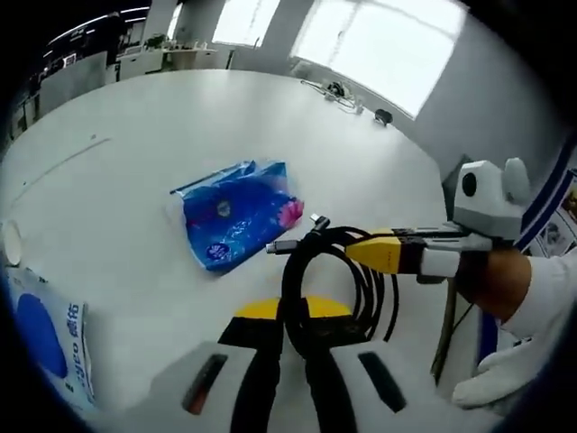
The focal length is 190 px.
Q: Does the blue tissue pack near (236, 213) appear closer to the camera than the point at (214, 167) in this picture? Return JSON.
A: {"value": true}
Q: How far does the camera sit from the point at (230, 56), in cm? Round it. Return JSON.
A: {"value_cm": 194}
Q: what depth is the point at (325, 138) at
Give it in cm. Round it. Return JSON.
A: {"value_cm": 42}
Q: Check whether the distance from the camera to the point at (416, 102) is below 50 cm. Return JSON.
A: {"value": false}
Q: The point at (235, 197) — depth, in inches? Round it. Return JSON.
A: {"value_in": 7}
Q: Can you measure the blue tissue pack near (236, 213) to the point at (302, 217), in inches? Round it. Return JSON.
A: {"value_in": 3}
